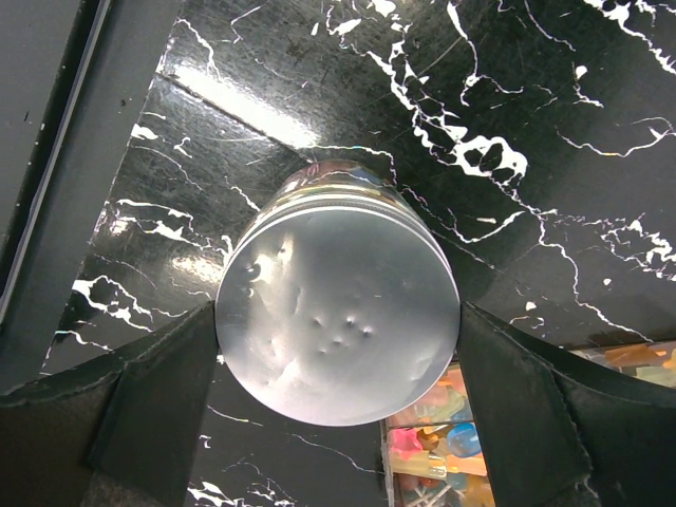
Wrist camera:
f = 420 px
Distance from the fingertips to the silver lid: 0.5 inches.
